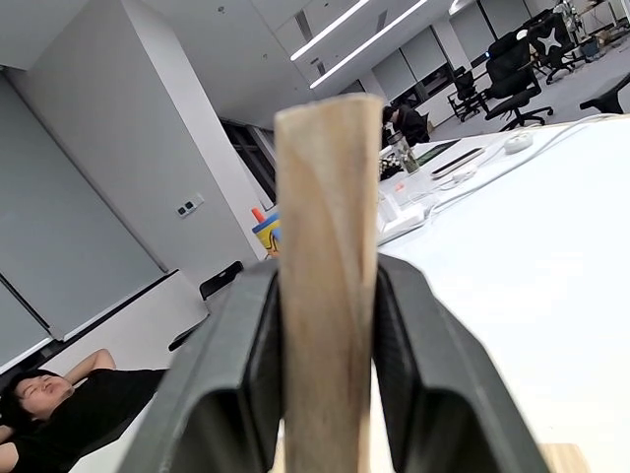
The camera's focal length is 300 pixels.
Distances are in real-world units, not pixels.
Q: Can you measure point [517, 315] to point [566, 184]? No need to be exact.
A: Around 11 inches.
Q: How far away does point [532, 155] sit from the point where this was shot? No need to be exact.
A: Around 25 inches.
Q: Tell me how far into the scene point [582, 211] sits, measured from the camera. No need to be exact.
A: Around 14 inches.
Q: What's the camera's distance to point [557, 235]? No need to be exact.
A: Around 14 inches.
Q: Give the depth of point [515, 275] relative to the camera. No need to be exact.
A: Around 13 inches.
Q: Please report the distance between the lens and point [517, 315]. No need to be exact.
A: Around 11 inches.
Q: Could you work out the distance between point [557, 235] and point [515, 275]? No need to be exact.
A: Around 3 inches.
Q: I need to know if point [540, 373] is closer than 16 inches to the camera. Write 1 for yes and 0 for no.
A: 1
